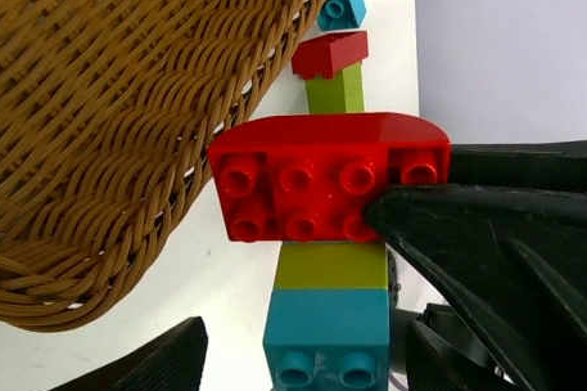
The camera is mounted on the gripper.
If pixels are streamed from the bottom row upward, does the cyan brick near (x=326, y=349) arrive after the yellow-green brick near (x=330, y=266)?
no

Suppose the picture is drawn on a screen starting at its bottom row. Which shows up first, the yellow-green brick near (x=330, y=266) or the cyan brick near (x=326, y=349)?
the cyan brick

